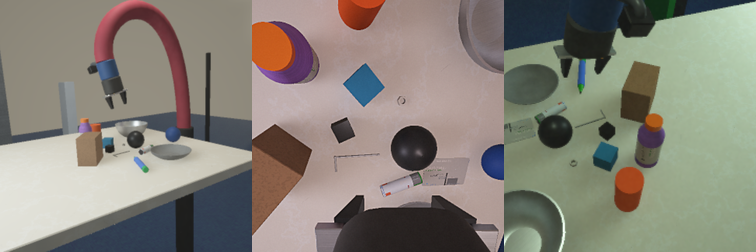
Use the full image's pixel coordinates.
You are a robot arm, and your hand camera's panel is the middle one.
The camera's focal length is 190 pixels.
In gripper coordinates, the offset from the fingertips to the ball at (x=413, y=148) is 2.9 cm right, 1.8 cm up and 10.9 cm forward.
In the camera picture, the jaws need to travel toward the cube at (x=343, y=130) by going up.
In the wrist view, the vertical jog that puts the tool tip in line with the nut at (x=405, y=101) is 7.8 cm up.
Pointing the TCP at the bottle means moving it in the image up.
